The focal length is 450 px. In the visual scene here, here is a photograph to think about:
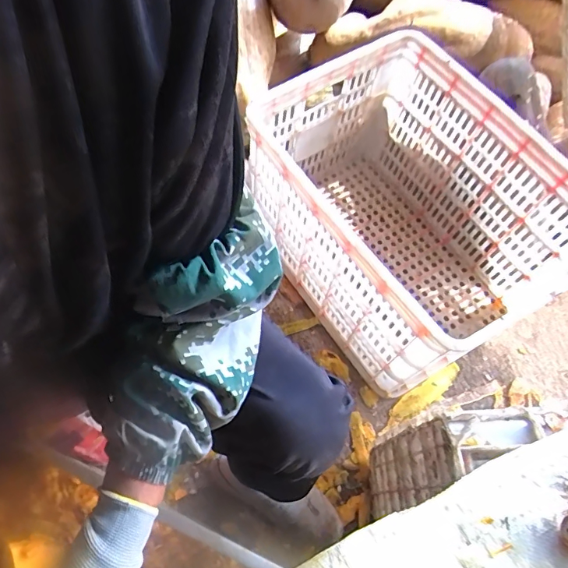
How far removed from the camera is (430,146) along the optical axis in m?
0.893

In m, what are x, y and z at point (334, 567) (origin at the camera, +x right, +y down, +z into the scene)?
(0.045, 0.254, 0.376)

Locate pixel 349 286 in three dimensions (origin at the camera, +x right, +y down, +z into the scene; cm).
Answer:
(9.7, 0.9, 72.0)

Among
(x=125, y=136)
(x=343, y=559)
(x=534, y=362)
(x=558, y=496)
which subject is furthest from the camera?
(x=534, y=362)

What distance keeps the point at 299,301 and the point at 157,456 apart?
58.3 cm

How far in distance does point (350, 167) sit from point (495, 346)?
1.539 feet

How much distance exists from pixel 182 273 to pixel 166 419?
11.4cm

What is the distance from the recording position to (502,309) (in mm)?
926

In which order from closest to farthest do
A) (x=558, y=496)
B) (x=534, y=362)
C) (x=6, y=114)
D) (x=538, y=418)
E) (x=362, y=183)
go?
(x=6, y=114) < (x=558, y=496) < (x=538, y=418) < (x=534, y=362) < (x=362, y=183)

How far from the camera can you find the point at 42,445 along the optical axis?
471 mm

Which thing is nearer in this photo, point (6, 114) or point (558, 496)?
point (6, 114)

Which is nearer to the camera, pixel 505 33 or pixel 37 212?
pixel 37 212

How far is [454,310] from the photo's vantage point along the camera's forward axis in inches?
35.36

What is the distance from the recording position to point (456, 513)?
416mm

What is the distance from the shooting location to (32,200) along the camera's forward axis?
0.599 feet

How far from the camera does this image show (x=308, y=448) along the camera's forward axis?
0.357 metres

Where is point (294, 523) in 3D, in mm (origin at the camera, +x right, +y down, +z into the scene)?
(16, 382, 670)

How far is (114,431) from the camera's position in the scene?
319mm

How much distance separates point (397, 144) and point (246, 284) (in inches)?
28.90

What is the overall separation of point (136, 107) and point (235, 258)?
0.149 meters

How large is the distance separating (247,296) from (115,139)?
0.159 meters

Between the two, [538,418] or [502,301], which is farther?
[502,301]

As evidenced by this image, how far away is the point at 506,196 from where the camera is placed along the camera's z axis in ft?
2.699
